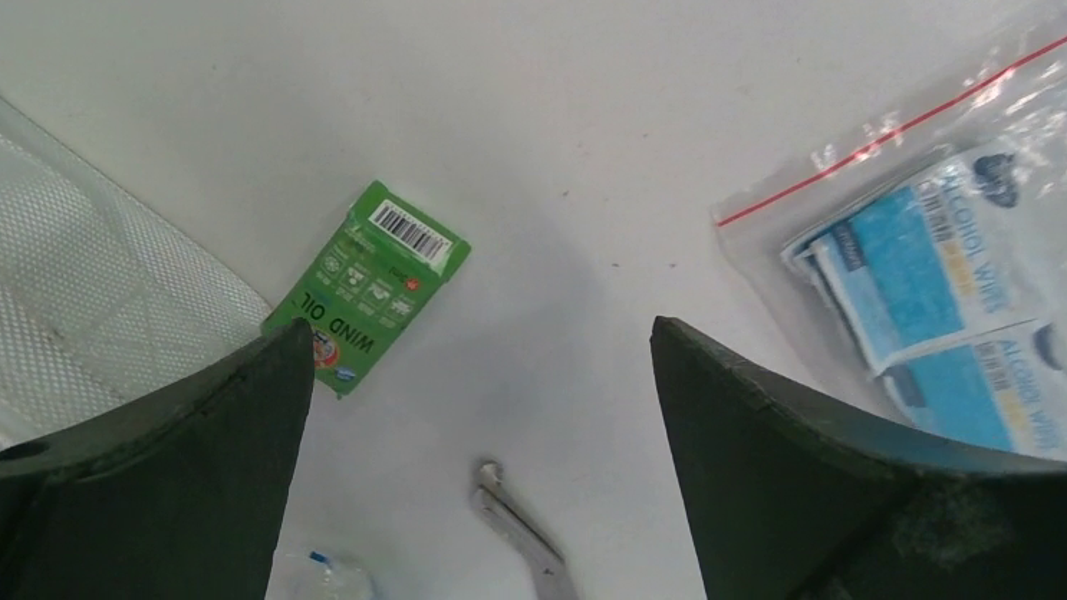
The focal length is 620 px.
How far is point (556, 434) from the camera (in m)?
0.21
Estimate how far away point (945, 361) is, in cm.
16.7
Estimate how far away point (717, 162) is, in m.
0.16
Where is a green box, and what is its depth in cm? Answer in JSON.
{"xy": [391, 256], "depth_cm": 16.8}
